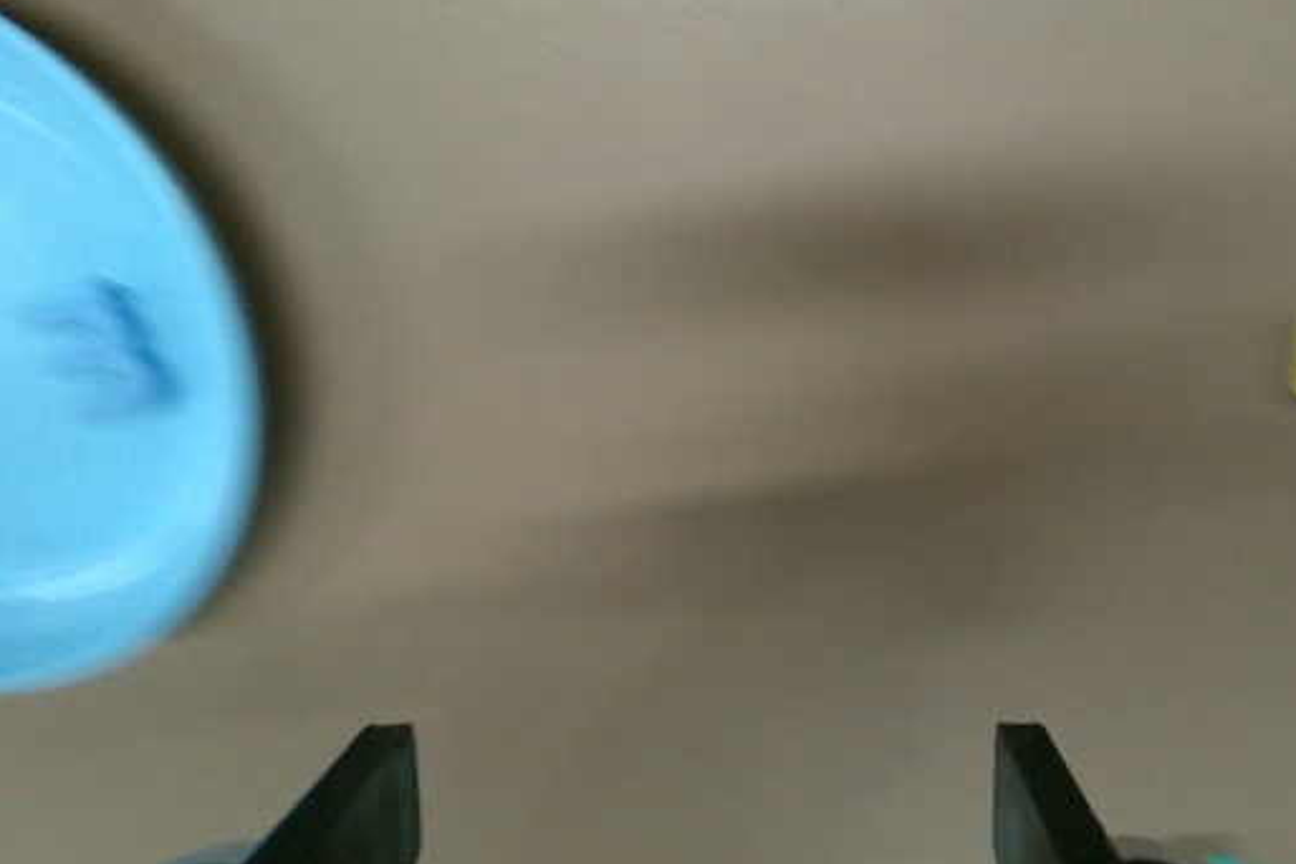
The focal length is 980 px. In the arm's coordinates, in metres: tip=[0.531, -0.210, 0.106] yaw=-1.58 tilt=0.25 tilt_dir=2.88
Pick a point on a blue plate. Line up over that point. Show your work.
Blue plate: pixel (109, 402)
Spot straight below the gripper: (758, 467)
Error right in the picture: about -0.177 m
Error up in the picture: about 0.021 m
Picture right, in the arm's axes = (cos(yaw), sin(yaw)) = (cos(-1.58), sin(-1.58)) = (-0.009, -1.000)
Picture up, in the arm's axes = (-sin(yaw), cos(yaw)) = (1.000, -0.009)
Move = error right * picture right + error up * picture up = -0.177 * (-0.009, -1.000) + 0.021 * (1.000, -0.009) = (0.023, 0.177) m
Target = tip + move = (0.531, -0.210) + (0.023, 0.177) = (0.554, -0.033) m
Distance to move = sqrt(0.023^2 + 0.177^2) = 0.178 m
Lined up before the move (within 0.02 m)? 0.178 >= 0.02, so no
